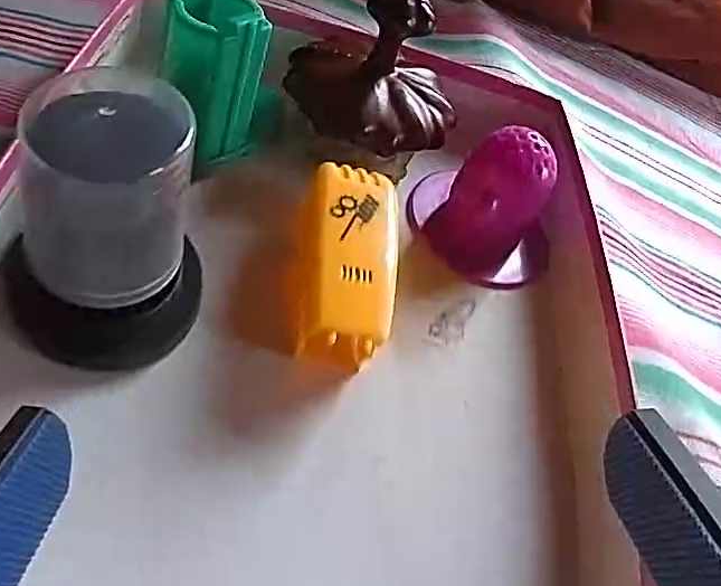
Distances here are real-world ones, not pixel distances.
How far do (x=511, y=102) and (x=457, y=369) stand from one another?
0.422ft

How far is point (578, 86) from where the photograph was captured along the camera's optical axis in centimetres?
36.7

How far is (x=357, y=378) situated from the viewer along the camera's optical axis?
0.660 ft

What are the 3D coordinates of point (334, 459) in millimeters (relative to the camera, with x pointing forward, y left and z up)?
(183, 7, -45)

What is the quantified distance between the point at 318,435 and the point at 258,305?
0.044 metres

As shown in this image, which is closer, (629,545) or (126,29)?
(629,545)

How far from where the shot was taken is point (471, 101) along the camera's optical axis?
279 millimetres

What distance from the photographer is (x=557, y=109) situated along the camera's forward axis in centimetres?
27.9

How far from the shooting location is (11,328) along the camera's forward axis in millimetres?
174

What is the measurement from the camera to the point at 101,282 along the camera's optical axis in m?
0.158

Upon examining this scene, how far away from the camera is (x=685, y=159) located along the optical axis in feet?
1.200

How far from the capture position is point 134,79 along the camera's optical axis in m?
0.156

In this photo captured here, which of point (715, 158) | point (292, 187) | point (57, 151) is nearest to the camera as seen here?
point (57, 151)

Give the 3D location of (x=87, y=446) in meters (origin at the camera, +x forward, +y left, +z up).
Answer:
(0.163, 0.069, -0.041)

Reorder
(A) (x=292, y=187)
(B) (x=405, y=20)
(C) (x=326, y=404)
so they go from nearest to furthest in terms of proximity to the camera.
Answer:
(C) (x=326, y=404) → (B) (x=405, y=20) → (A) (x=292, y=187)

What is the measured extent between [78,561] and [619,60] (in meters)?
0.420

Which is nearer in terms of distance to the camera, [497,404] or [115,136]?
[115,136]

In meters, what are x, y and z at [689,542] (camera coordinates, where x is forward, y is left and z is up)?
(0.083, -0.045, -0.036)

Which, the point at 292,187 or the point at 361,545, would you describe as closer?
the point at 361,545

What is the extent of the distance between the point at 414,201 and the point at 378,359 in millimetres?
72

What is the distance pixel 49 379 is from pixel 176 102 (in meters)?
0.081

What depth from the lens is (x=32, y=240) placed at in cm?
15.6

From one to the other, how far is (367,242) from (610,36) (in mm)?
302
